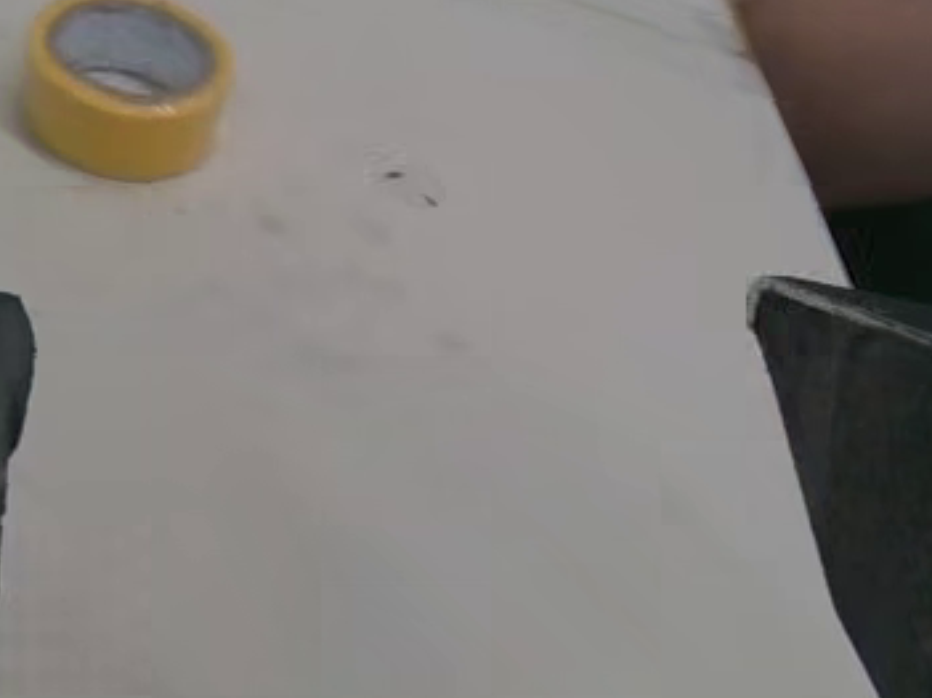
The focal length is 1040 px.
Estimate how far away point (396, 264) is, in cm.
25.2
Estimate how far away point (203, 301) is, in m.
0.227
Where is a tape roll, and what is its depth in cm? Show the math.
Pixel: (128, 72)
Endpoints: (26, 66), (221, 105)
Apparent size = √((221 - 26)² + (105 - 66)²) = 199 px
True size ≈ 4.4 cm
Distance from the camera = focal length × true size / apparent size = 1040 × 4.4 / 199 = 23.0 cm
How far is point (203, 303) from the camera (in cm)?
22.7
